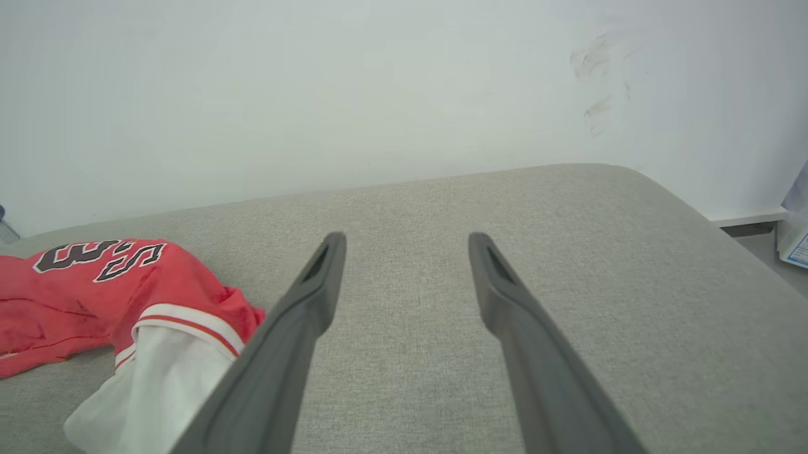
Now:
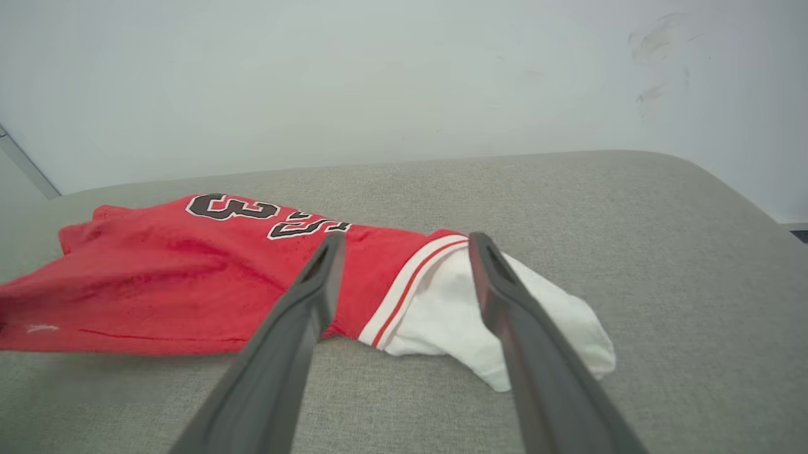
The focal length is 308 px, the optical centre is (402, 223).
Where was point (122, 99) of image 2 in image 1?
[80, 137]
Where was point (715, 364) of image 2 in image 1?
[651, 372]
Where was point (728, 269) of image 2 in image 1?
[664, 277]
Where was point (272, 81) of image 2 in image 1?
[232, 113]
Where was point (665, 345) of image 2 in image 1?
[605, 357]
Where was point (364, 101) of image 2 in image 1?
[326, 129]
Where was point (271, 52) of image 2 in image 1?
[229, 86]
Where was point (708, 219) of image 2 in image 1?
[647, 228]
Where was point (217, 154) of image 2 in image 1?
[181, 187]
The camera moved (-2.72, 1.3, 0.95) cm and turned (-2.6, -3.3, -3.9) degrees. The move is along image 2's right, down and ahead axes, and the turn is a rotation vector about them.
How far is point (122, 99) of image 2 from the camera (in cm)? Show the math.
Same point in image 1: (80, 137)
Lens distortion: too large to triangulate
Depth ~ 60.4 cm
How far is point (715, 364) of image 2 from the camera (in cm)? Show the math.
Same point in image 1: (651, 372)
Lens distortion: too large to triangulate
Depth ~ 18.1 cm
